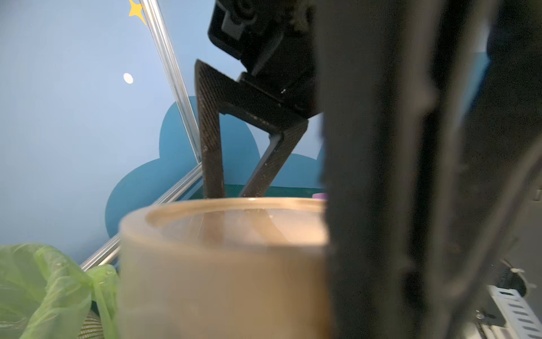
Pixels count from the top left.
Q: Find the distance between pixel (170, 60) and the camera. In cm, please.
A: 58.9 centimetres
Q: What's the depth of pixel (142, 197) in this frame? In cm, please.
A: 56.0 centimetres
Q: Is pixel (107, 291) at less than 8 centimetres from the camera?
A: no
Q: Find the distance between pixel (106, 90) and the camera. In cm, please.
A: 44.7 centimetres
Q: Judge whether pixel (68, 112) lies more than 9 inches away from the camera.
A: yes
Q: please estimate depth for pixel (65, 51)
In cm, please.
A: 37.9 centimetres
